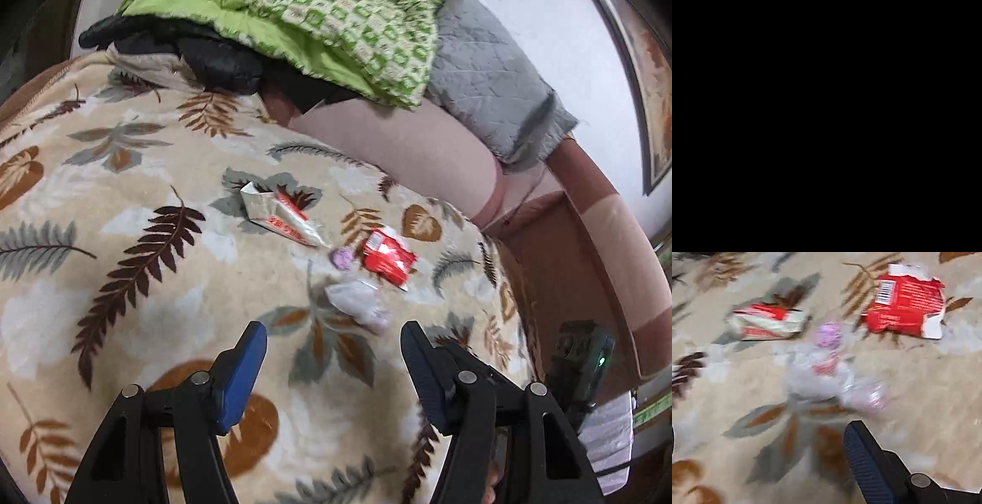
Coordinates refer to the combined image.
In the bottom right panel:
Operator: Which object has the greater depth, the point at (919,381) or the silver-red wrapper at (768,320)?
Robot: It's the silver-red wrapper at (768,320).
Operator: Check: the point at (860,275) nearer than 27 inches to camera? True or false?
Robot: true
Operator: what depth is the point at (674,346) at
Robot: 412 millimeters or so.
